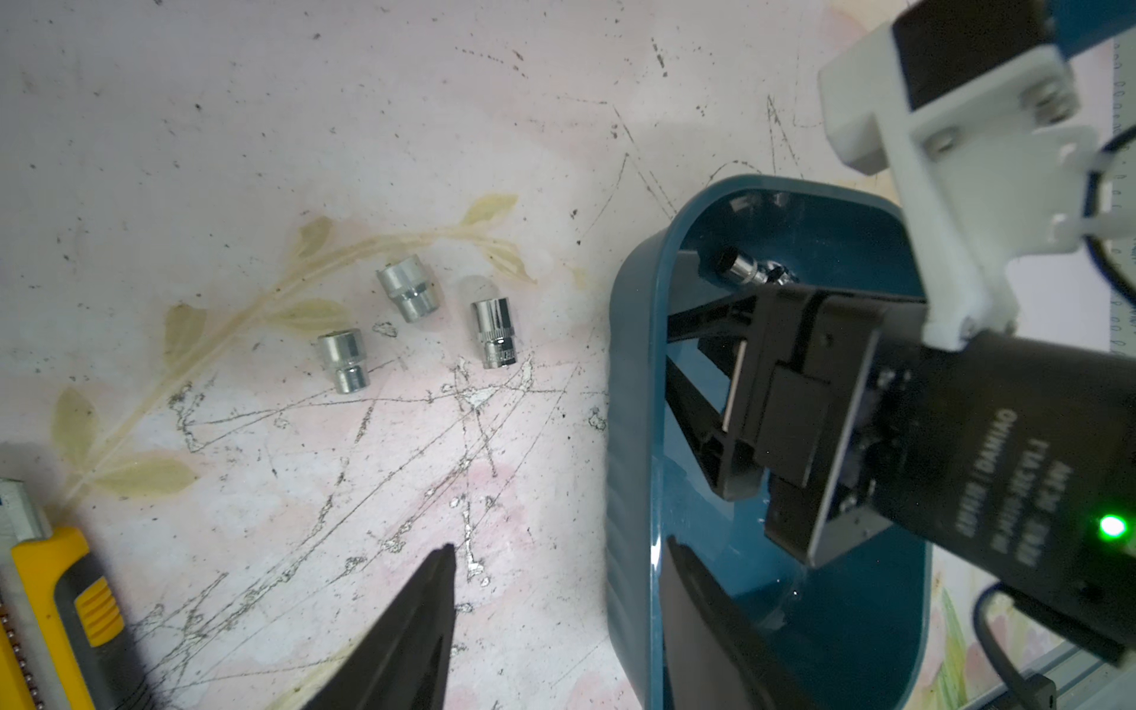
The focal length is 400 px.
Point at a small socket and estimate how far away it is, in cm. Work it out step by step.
Pixel: (341, 346)
Edges: (336, 331), (355, 391)
Apparent size = sqrt((355 - 336)^2 + (391 - 331)^2) = 63 px
True size ≈ 2.4 cm
Depth = focal length * true size / apparent size = 400 * 2.4 / 63 = 15.2 cm
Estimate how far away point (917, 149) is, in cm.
10.8
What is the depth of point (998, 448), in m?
0.089
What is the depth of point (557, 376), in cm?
20.4
